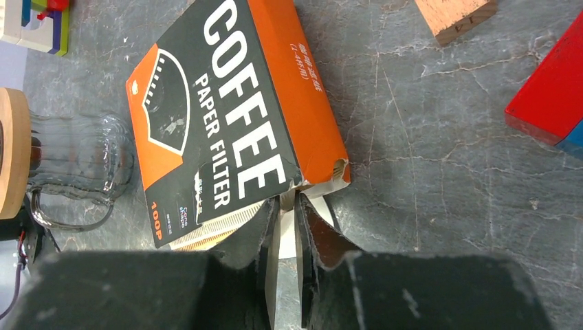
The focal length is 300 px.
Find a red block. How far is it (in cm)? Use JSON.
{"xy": [545, 106], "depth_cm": 9.6}
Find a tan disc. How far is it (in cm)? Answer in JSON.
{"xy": [15, 116], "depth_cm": 24.1}
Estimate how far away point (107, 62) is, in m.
0.388
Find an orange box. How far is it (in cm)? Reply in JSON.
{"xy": [239, 144], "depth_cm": 15.1}
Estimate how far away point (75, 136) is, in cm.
29.1
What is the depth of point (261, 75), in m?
0.145
